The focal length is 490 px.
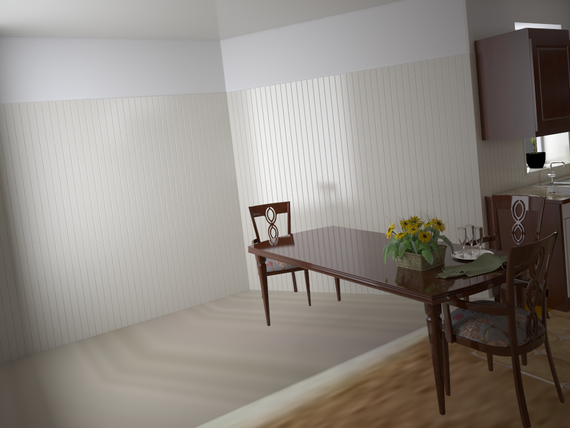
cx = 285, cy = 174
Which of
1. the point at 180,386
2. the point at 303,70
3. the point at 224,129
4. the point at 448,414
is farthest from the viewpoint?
the point at 224,129

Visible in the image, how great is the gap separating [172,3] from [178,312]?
8.70 ft

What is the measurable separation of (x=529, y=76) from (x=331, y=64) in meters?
1.57

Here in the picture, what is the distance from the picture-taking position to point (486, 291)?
3.96 metres

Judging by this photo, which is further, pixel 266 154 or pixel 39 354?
pixel 266 154

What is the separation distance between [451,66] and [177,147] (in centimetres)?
244

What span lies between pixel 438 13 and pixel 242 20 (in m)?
1.57

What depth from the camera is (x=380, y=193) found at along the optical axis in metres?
4.23

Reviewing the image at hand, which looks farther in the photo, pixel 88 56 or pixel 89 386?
pixel 88 56

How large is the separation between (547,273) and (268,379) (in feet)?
5.75

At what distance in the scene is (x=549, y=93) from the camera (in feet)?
11.8

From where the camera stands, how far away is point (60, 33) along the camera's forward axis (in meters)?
3.82

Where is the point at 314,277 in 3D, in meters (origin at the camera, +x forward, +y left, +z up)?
(4.58, -0.28, -0.95)

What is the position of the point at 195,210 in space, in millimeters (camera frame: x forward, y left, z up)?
(4577, 831, -338)

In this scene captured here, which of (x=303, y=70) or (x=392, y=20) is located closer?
(x=392, y=20)

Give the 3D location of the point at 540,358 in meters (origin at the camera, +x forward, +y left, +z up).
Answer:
(2.89, -1.50, -1.08)

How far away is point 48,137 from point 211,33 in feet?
5.35

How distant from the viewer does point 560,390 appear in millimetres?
2112

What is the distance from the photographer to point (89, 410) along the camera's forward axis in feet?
9.48

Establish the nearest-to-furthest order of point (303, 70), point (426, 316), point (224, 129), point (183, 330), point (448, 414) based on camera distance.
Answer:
point (448, 414), point (426, 316), point (183, 330), point (303, 70), point (224, 129)

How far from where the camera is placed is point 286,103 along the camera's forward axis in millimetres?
4497

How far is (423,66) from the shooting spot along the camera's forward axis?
396cm

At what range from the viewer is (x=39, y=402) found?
121 inches
